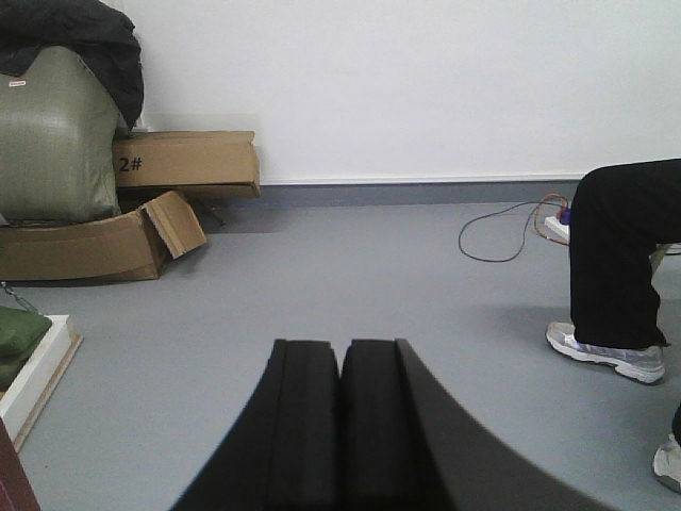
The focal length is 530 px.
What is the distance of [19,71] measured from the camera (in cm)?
165.2

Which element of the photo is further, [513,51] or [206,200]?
[206,200]

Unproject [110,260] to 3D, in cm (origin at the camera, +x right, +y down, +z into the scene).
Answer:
(-74.2, 7.3, 171.6)

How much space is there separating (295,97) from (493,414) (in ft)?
4.45

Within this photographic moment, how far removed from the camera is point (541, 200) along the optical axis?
90.61 inches

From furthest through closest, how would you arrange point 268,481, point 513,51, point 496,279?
point 513,51
point 496,279
point 268,481

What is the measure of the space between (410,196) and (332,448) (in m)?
2.24

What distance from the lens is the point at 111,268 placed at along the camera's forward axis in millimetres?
1734

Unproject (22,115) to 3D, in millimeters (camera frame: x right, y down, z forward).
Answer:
(-943, -365, 1583)

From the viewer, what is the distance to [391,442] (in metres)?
0.09

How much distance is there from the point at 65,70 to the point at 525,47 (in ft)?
5.22

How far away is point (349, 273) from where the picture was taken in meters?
1.83

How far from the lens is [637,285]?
1.28 meters

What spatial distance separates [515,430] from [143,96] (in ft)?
5.37

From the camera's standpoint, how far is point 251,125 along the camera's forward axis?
210.9 cm

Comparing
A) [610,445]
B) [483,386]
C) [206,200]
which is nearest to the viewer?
[610,445]

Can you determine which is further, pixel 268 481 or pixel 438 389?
pixel 438 389

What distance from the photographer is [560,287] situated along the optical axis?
1745 millimetres

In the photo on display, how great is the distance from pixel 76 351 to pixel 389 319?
0.90 meters

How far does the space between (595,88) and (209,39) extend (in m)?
1.48

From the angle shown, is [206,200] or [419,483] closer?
[419,483]

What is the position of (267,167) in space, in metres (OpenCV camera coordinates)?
(-0.301, -0.296, 2.213)

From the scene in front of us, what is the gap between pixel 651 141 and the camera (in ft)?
7.14
